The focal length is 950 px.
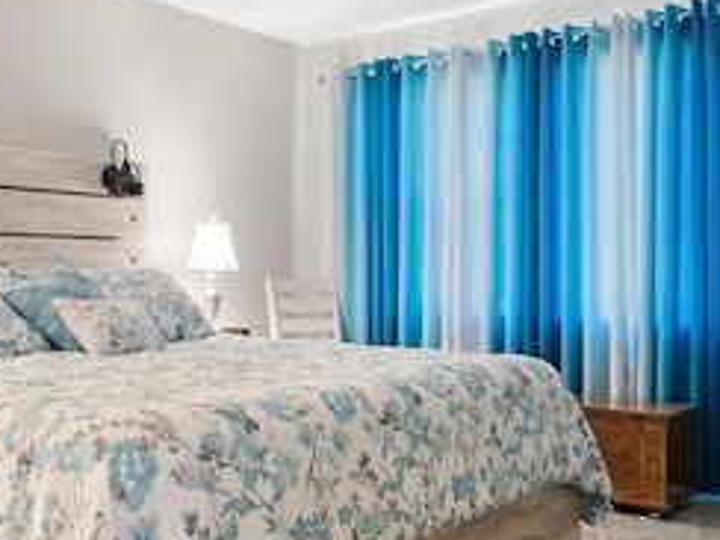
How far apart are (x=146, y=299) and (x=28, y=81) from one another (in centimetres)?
125

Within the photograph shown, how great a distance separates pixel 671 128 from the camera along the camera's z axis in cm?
463

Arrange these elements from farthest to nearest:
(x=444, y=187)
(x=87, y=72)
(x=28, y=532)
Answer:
1. (x=444, y=187)
2. (x=87, y=72)
3. (x=28, y=532)

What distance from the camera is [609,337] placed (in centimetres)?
481

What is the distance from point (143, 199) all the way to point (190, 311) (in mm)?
1056

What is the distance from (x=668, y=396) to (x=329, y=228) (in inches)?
83.1

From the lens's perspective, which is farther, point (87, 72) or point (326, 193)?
point (326, 193)

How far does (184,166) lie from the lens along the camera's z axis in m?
4.97

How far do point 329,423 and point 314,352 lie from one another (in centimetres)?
107

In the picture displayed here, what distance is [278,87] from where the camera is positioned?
572 cm

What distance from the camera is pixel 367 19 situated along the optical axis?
17.5ft

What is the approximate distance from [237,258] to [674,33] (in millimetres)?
2426

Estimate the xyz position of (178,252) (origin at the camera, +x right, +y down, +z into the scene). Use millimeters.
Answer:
(-963, -93, 4910)

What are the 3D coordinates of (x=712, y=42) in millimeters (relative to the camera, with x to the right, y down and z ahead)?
(1521, -1010, 4549)

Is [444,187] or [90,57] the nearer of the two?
[90,57]

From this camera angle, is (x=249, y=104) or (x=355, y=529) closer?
(x=355, y=529)

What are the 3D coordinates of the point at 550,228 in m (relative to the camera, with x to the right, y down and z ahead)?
(0.91, -0.21, 4.96)

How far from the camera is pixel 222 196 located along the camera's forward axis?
17.2 ft

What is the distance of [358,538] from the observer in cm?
216

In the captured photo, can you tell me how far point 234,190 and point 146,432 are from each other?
3689mm

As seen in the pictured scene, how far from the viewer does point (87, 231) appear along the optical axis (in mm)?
4224

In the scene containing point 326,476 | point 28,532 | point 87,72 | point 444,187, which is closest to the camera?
point 28,532

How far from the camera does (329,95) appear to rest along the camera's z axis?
5.73 metres
